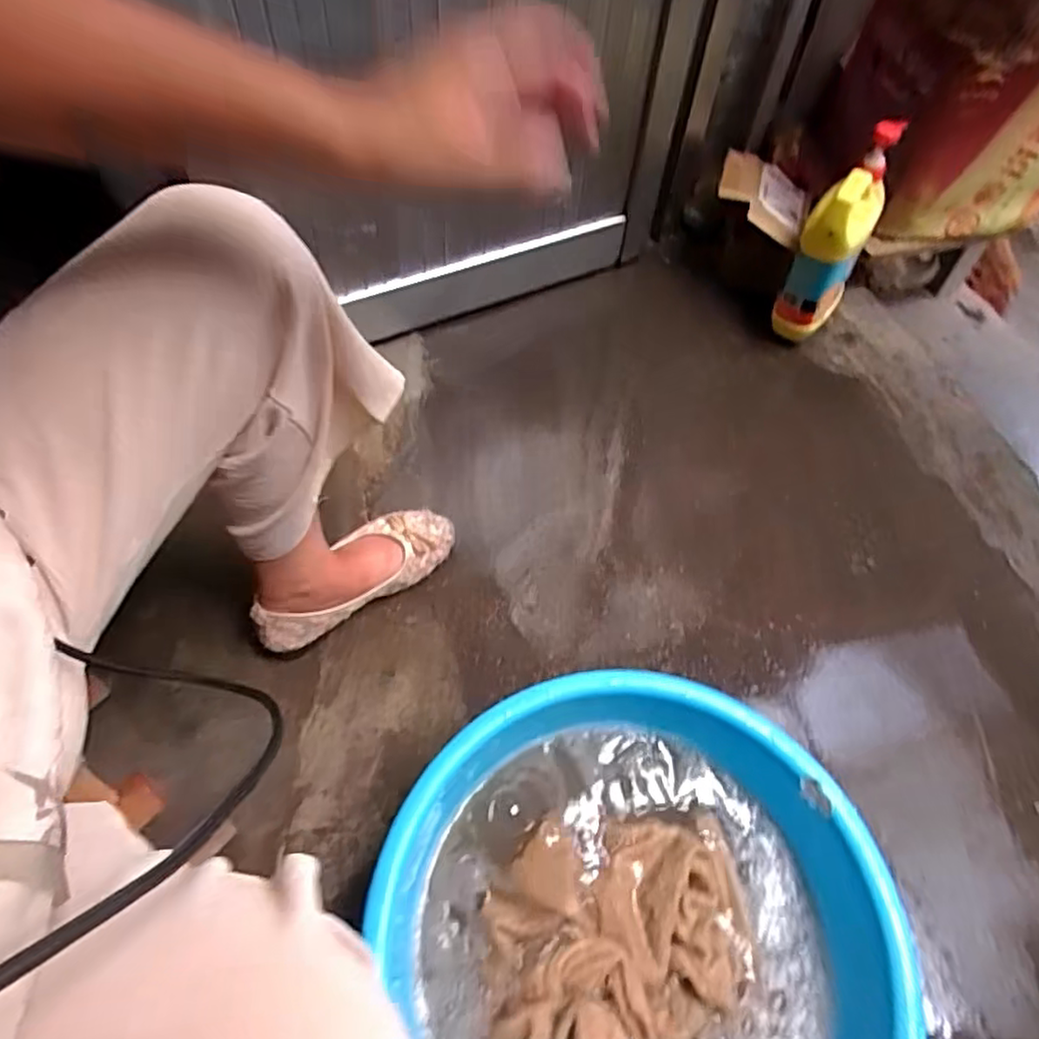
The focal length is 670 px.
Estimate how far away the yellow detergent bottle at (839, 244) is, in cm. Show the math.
Endpoints: (888, 119), (784, 340)
Actual size ≈ 31.9 cm
Size in pixels = √((888 - 784)² + (340 - 119)²) = 244 px
Distance from the camera = focal length × actual size / size in pixels = 670 × 31.9 / 244 = 87.6 cm
